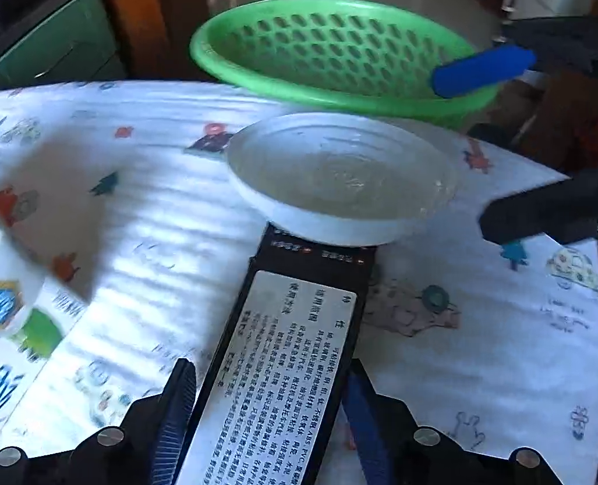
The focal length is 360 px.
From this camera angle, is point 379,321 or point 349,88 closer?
point 379,321

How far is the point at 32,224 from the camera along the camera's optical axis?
0.16m

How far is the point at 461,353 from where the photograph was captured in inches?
5.36

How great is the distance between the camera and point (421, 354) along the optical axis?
13.6cm

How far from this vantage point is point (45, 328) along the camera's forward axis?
0.12 m

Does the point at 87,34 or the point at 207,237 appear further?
the point at 87,34

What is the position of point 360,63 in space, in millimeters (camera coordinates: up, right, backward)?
(229, 81, -415)

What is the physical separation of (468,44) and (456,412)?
13.39 inches

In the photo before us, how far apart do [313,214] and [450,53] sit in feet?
1.06

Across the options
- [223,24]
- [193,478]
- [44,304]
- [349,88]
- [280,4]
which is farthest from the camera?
[349,88]

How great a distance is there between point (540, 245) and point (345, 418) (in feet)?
0.46

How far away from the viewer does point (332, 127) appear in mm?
163

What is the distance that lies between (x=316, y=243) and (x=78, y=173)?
0.15 meters

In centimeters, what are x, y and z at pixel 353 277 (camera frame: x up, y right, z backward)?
(-1.2, 2.0, -12.9)

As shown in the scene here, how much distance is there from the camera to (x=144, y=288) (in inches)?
5.78

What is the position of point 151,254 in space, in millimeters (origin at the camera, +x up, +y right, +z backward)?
(-5, -68, -156)

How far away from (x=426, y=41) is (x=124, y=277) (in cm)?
38.6

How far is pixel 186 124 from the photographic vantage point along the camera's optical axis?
7.95 inches

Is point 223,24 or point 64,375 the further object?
point 223,24

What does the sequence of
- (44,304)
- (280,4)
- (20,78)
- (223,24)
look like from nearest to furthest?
(44,304) < (223,24) < (280,4) < (20,78)

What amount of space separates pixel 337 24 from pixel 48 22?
23.56 inches

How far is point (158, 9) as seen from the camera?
0.70 metres

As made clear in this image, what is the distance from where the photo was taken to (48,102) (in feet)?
0.74
